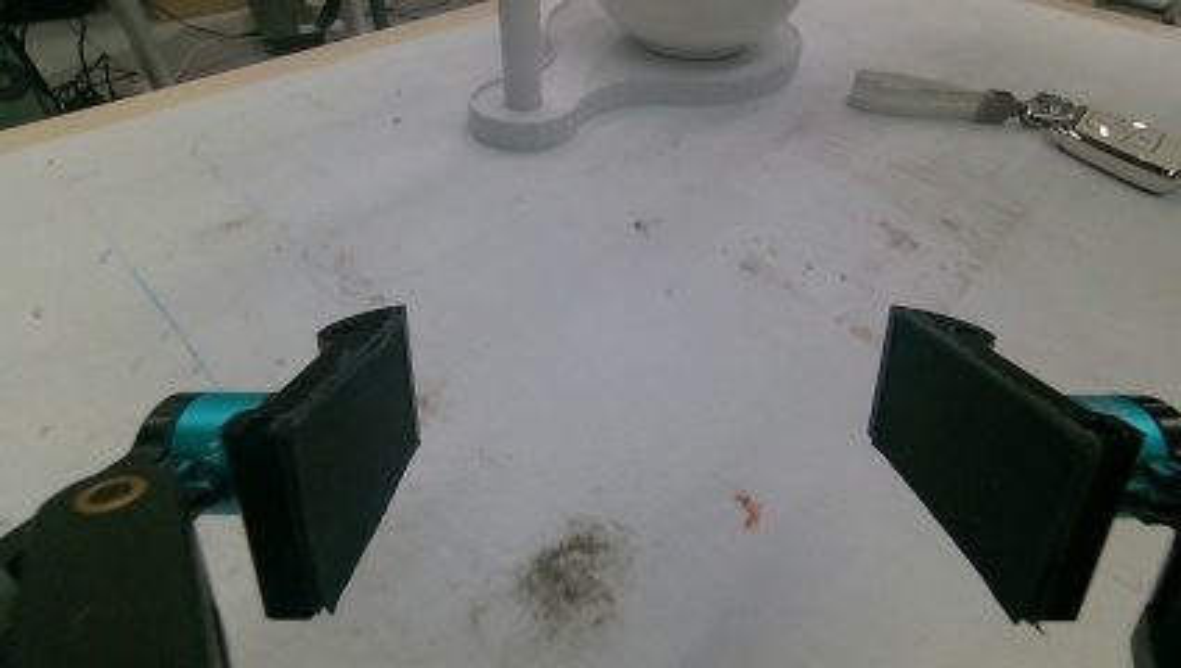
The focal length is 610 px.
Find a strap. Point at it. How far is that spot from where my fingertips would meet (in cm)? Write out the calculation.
Where the fingertips would meet: pixel (642, 374), depth: about 11.4 cm
Strap: pixel (892, 93), depth: about 34.8 cm
Forward = object depth - fingertip depth = 34.8 - 11.4 = 23.4 cm
Right of the fingertips: about 16.5 cm
Down from the fingertips: about -14.7 cm
Straight-line distance = sqrt(forward^2 + right^2 + down^2) = sqrt(23.4^2 + 16.5^2 + (-14.7)^2) = 32.2 cm
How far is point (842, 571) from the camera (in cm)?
16.4
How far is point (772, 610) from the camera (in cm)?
15.6
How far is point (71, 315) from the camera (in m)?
0.22
